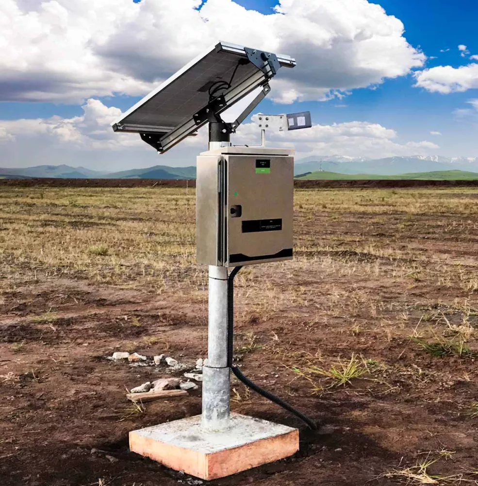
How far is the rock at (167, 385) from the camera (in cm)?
602.0
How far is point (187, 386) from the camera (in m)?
6.070
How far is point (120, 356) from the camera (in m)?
7.098
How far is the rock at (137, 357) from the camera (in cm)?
702.0
